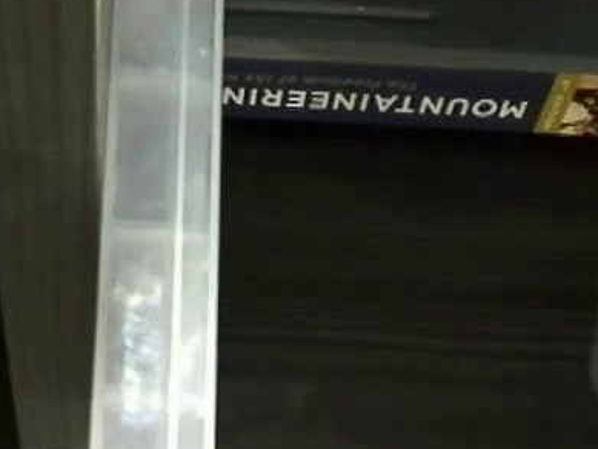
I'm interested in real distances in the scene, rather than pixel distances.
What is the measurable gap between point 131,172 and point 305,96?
24.4 cm

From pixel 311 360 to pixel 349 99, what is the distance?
0.112 m

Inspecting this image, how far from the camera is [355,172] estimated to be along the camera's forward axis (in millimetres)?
501

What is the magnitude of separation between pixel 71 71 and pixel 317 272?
0.883 ft

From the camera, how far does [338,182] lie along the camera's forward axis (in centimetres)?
49.7

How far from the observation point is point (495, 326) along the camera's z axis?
1.532ft

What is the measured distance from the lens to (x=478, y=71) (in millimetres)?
462

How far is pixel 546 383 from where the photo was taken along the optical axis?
17.92 inches

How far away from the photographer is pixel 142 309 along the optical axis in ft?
0.766

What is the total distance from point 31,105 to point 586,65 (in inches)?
11.69

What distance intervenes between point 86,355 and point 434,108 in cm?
23.3

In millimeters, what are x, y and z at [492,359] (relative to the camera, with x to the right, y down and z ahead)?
(72, 51, 457)

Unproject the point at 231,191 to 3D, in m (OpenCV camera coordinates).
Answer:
(-0.029, -0.014, 0.484)

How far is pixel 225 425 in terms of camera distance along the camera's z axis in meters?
0.422

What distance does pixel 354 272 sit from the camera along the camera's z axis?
1.546 feet

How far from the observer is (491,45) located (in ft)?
1.498

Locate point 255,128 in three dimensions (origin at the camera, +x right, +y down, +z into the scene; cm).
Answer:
(-2.0, -4.3, 50.5)
